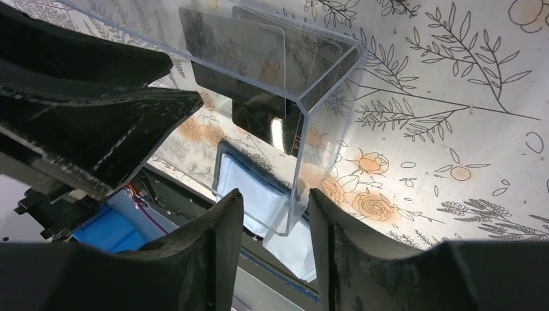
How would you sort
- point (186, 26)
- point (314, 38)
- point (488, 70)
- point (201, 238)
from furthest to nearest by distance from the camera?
1. point (186, 26)
2. point (314, 38)
3. point (488, 70)
4. point (201, 238)

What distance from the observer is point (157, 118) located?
0.562 ft

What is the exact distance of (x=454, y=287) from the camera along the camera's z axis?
0.031 metres

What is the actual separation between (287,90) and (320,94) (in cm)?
2.7

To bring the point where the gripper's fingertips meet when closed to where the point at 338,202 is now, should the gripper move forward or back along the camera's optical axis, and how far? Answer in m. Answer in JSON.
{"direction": "forward", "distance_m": 0.065}

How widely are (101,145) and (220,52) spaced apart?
0.092m

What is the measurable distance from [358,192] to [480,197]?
70mm

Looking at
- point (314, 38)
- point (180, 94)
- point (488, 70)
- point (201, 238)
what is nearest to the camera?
point (201, 238)

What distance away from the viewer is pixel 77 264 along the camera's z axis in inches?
1.28

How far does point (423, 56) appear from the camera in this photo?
12.1cm

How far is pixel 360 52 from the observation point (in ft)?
0.444

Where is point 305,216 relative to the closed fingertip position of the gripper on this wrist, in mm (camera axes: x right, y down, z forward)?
(25, 31, 88)

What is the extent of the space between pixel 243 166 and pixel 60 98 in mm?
148

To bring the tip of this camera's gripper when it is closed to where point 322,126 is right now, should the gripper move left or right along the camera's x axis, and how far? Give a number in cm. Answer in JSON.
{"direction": "right", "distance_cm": 2.8}

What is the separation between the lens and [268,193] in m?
0.245

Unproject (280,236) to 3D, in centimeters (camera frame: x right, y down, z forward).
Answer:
(0.3, 7.7, 27.7)

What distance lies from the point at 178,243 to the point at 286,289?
1.149ft

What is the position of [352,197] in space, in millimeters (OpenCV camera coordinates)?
(54, 28, 202)

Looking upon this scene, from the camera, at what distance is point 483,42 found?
0.348ft

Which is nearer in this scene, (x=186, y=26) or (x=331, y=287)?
(x=331, y=287)

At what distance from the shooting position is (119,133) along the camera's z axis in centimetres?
15.8

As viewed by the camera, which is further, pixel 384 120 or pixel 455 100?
pixel 384 120

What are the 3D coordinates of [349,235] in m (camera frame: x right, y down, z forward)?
(0.022, 0.023, 0.084)

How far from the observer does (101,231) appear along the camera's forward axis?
76.6 centimetres

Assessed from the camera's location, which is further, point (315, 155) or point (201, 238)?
point (315, 155)

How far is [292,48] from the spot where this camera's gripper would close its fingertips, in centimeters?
8.0

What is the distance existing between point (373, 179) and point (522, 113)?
84 mm
